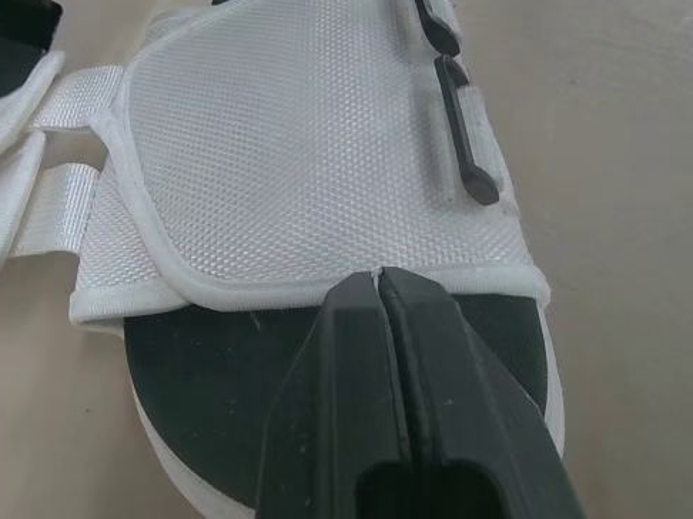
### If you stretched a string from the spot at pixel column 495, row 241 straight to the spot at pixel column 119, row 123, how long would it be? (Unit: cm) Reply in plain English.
A straight line from the spot at pixel column 495, row 241 to the spot at pixel column 119, row 123 would be 10.0 cm long.

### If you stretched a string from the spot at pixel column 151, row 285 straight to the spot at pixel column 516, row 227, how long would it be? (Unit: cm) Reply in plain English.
A straight line from the spot at pixel column 151, row 285 to the spot at pixel column 516, row 227 would be 7.7 cm long.

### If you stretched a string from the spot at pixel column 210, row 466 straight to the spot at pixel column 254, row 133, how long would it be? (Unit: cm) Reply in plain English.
A straight line from the spot at pixel column 210, row 466 to the spot at pixel column 254, row 133 would be 7.5 cm long.

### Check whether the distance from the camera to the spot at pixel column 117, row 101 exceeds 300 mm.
no

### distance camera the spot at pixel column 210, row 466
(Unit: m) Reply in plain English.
Measured from the camera, the spot at pixel column 210, row 466 is 0.102 m away.

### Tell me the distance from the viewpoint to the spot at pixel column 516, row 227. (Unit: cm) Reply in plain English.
Along the camera's viewing axis, the spot at pixel column 516, row 227 is 11.3 cm out.

